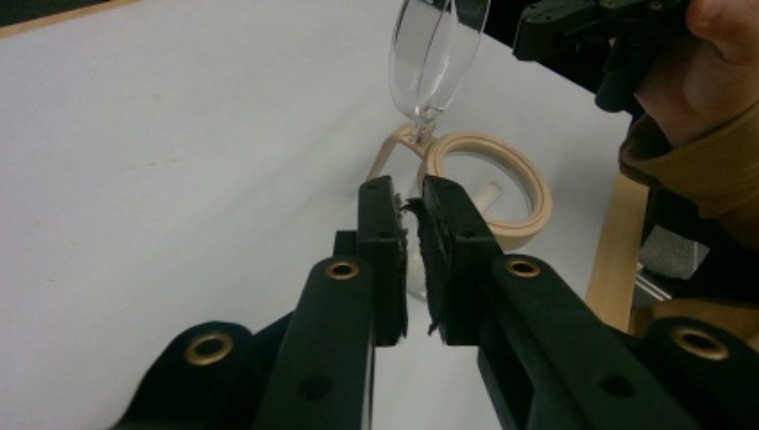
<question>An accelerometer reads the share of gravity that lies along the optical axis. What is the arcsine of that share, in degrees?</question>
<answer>49 deg</answer>
